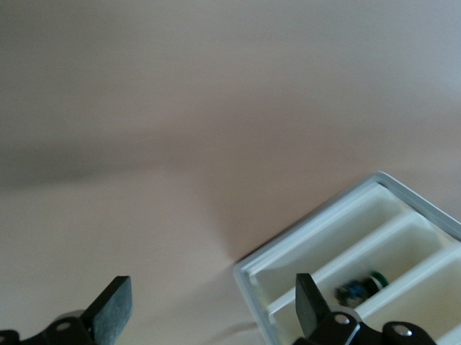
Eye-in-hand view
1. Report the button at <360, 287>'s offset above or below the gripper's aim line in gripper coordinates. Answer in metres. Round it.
down: 0.14 m
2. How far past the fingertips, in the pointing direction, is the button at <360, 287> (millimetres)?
261 mm
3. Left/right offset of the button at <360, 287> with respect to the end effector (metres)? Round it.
right: 0.21 m
